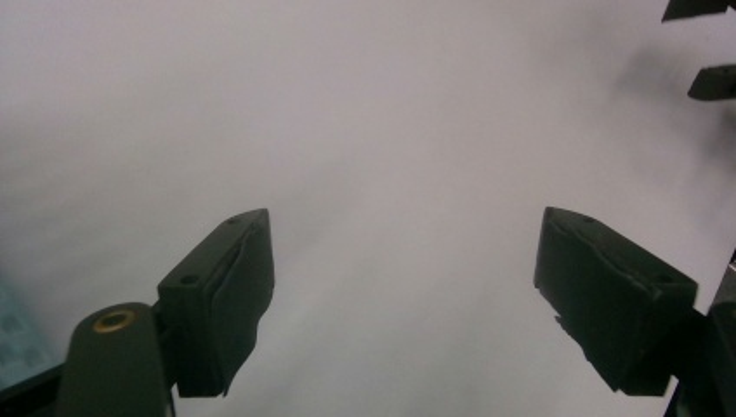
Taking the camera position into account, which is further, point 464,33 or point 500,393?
point 464,33

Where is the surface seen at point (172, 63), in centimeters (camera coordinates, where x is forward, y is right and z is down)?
(22.2, -11.6, -8.6)

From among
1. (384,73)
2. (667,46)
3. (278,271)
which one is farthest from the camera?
(667,46)

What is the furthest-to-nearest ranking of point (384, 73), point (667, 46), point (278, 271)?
1. point (667, 46)
2. point (384, 73)
3. point (278, 271)

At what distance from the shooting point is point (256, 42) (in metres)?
0.243

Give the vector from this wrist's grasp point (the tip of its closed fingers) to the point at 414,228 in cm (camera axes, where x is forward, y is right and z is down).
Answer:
(10.5, 1.7, 0.4)

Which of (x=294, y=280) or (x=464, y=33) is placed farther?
(x=464, y=33)

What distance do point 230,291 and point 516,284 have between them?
0.188 meters

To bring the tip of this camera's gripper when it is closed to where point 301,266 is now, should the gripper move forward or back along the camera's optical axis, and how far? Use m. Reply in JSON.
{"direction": "forward", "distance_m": 0.081}

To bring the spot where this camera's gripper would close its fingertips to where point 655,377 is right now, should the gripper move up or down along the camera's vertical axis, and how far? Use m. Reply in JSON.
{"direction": "down", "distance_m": 0.023}

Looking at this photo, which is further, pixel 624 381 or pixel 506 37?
pixel 506 37

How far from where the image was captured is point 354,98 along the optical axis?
0.245 metres

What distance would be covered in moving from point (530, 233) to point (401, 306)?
100 millimetres

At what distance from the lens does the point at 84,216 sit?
7.00 inches

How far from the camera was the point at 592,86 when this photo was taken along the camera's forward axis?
31.1cm

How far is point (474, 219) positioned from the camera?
0.231 m

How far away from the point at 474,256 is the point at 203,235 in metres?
0.149

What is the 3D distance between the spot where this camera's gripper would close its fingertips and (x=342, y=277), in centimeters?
9.1

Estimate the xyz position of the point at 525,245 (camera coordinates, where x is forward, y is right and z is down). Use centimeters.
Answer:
(23.3, 9.7, 2.3)

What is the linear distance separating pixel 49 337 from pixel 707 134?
47.4 cm

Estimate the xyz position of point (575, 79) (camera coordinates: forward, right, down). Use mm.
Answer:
(309, 171, -107)

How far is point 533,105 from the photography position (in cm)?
28.4

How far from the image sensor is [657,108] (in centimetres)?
32.1

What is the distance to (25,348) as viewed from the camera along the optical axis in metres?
0.149

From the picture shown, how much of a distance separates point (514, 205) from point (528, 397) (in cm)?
11.1

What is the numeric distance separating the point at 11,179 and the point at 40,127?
0.030m

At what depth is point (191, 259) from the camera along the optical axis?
7.3cm
